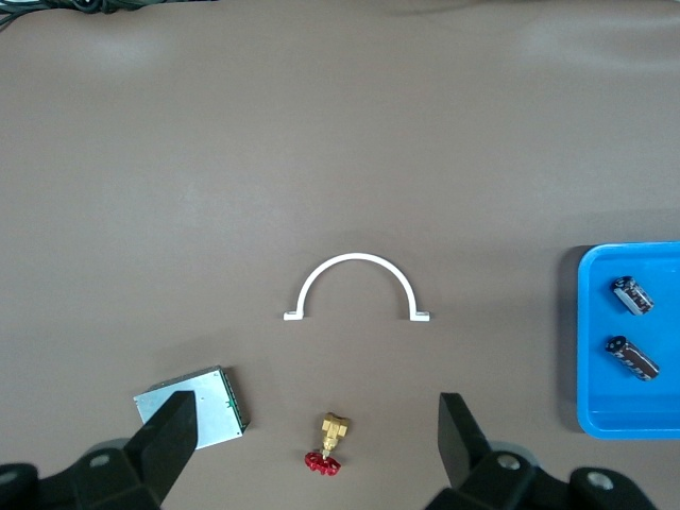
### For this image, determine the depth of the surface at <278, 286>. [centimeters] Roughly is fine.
59 centimetres.

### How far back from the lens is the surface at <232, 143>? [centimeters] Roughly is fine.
57 centimetres.

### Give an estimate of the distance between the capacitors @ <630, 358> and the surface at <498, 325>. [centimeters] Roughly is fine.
17 centimetres.

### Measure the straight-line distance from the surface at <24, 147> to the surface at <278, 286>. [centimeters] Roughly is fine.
42 centimetres.

